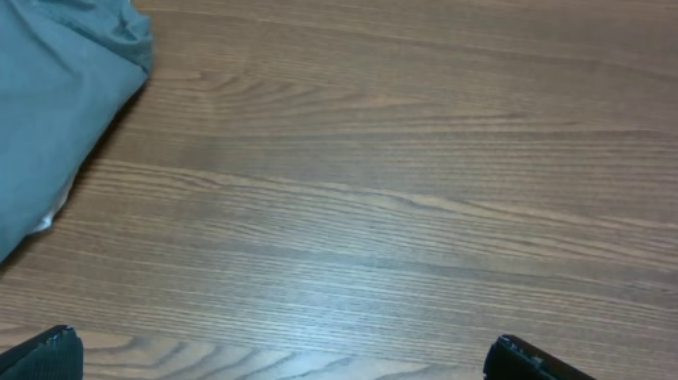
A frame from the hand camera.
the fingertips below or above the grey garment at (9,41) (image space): Below.
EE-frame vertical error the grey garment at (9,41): Up: 3cm.
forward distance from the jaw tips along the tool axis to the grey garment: 32cm.
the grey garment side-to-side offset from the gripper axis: Left: 24cm.
